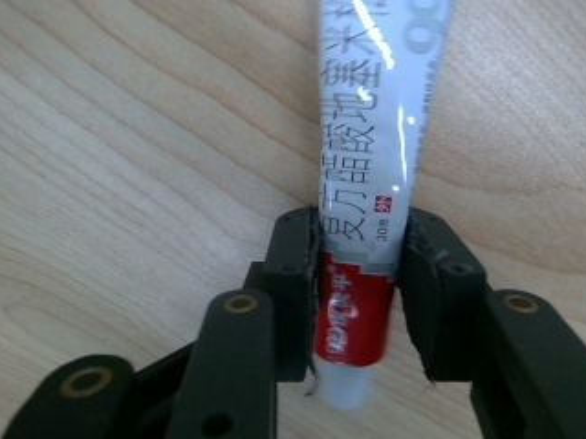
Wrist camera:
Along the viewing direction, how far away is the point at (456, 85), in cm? 9.3
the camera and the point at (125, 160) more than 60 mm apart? Yes
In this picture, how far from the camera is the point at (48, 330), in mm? 133
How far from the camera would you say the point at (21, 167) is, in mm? 113
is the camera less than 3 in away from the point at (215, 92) No
